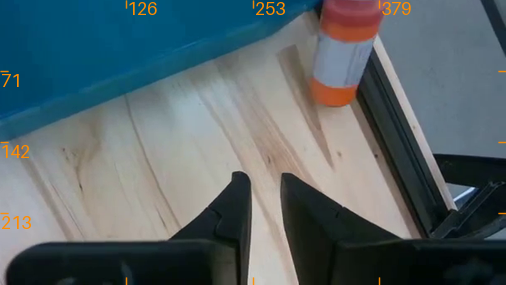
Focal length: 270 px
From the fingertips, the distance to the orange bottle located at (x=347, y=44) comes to 118 mm.
